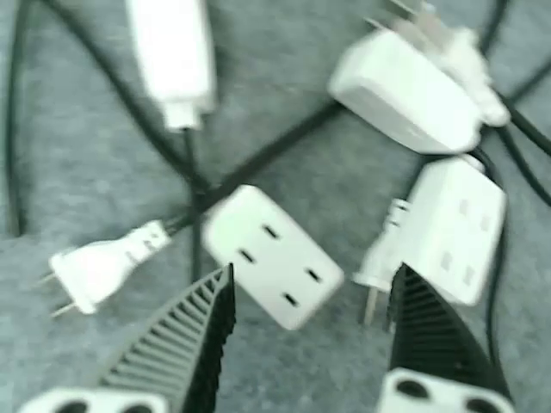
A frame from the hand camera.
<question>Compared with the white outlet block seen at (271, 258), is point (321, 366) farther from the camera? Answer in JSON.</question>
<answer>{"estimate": true}</answer>
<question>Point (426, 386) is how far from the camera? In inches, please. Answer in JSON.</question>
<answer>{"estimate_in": 2.9}</answer>
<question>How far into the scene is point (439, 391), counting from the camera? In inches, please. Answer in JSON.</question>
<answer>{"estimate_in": 2.9}</answer>
